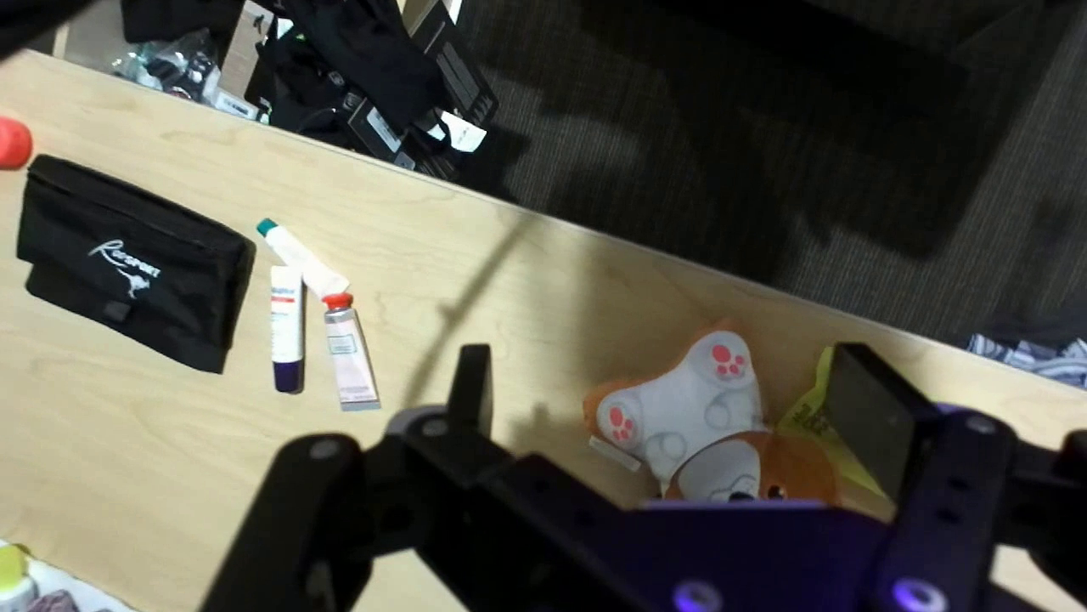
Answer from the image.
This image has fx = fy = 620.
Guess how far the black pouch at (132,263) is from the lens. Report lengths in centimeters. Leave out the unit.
42.8
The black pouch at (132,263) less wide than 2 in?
No.
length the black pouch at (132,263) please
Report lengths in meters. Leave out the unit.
0.167
